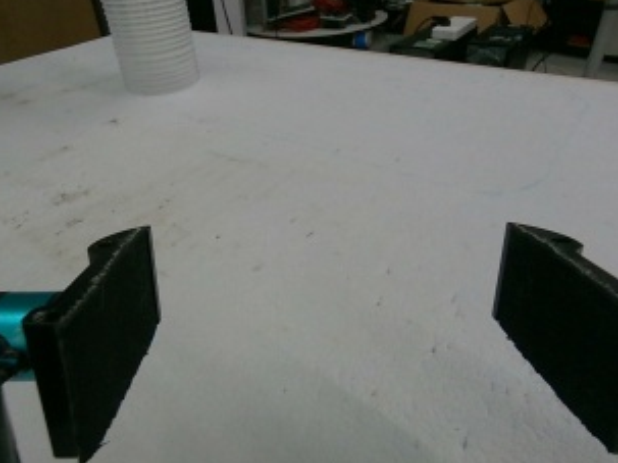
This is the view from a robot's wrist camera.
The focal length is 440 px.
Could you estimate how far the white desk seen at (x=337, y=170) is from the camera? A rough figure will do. roughly 10 inches
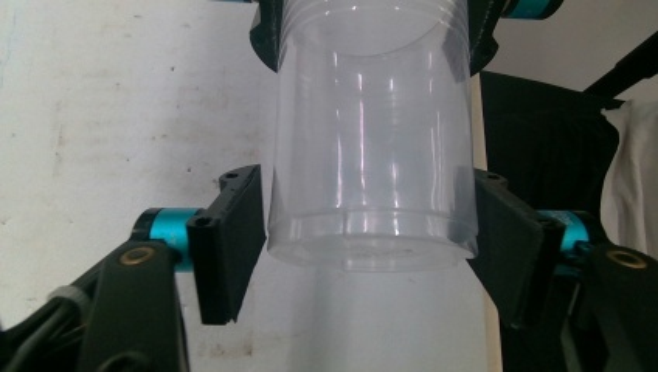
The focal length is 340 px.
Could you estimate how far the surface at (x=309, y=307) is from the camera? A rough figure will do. roughly 8 inches
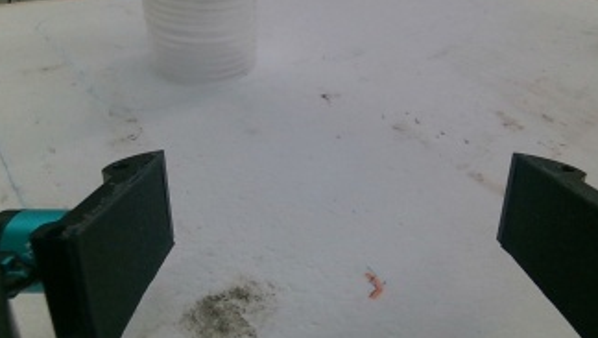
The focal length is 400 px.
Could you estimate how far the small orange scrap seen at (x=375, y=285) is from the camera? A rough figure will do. roughly 6 inches
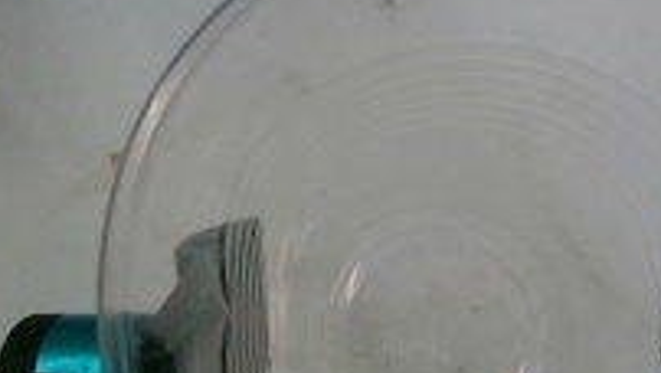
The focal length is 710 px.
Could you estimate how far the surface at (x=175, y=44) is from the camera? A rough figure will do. roughly 11 inches
